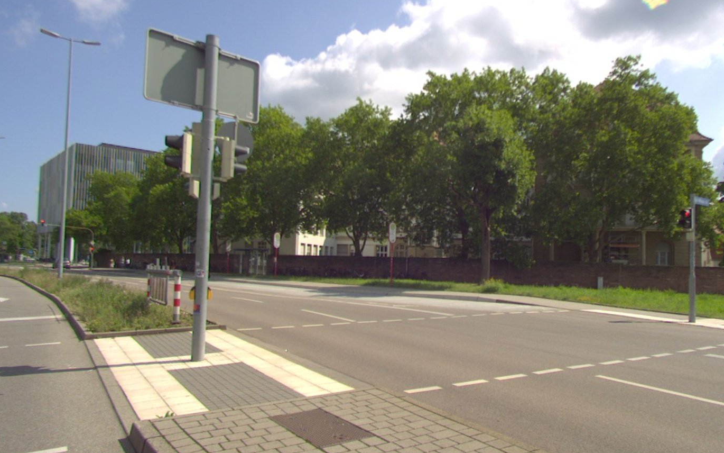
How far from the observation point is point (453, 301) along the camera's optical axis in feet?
68.8

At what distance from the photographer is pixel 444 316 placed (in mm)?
14118

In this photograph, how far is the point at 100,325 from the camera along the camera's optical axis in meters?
10.6

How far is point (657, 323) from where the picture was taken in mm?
13577

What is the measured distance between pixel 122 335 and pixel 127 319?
2227 millimetres

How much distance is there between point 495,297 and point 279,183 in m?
36.4

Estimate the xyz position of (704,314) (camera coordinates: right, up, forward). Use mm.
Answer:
(10547, -2633, 15525)

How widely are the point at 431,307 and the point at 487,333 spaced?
7071 millimetres

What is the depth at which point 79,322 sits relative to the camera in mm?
11593

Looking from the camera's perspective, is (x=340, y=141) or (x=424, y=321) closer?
(x=424, y=321)

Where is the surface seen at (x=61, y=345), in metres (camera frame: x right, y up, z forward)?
(-5.15, -2.00, 9.36)

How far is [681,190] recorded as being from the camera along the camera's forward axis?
3797 cm

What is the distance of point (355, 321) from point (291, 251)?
2417 inches

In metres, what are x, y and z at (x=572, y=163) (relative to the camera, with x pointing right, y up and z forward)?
(18.58, 5.39, 45.57)

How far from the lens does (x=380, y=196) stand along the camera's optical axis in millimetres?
47348

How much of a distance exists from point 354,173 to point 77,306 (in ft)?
104

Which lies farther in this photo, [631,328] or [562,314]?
[562,314]

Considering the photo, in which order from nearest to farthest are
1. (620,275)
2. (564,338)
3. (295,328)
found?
(564,338) < (295,328) < (620,275)

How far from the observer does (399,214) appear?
46.4 m

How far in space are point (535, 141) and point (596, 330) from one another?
32.9 metres

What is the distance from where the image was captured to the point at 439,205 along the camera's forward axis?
5204 cm

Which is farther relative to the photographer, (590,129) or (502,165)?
(590,129)

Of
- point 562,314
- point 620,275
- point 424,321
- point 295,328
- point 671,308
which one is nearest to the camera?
point 295,328
